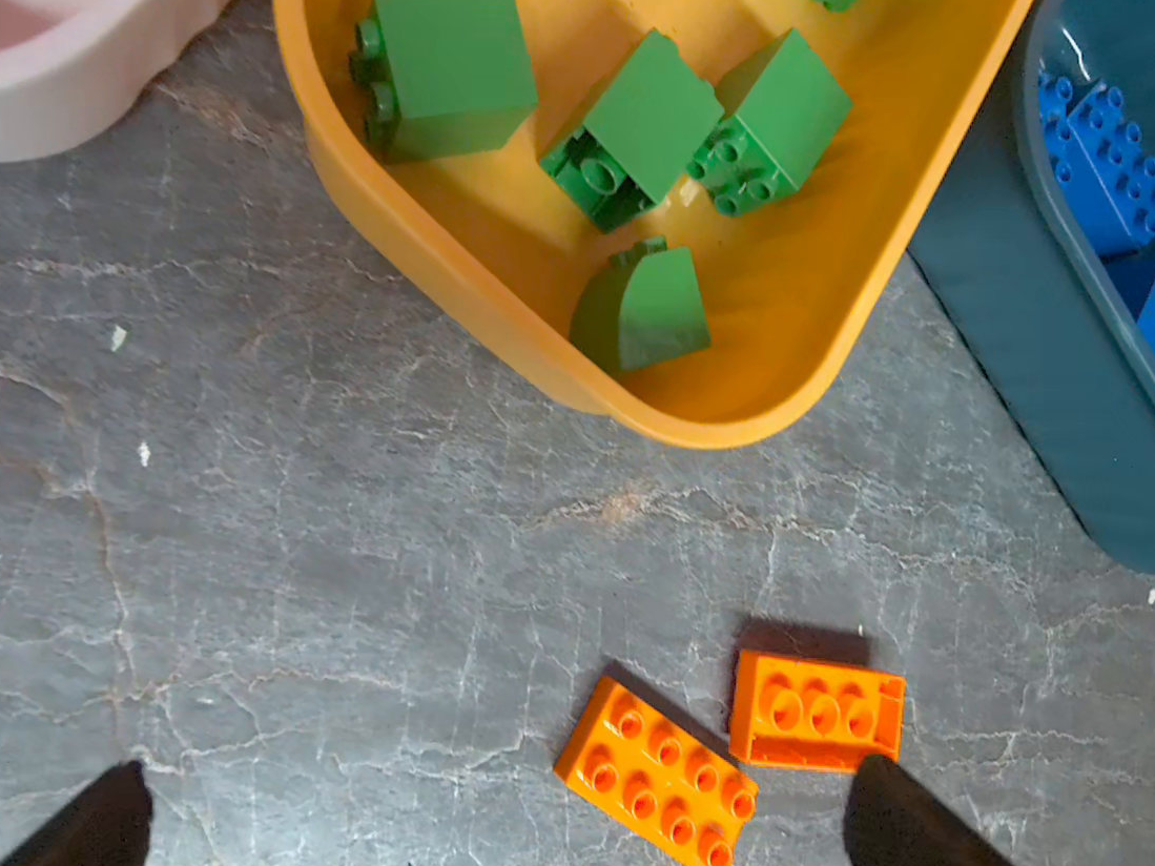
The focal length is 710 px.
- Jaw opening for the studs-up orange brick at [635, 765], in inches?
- 1.2 in
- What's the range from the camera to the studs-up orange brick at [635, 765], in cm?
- 21.8 cm
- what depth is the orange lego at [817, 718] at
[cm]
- 24.4 cm
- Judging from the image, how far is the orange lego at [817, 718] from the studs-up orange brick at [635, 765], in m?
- 0.072 m
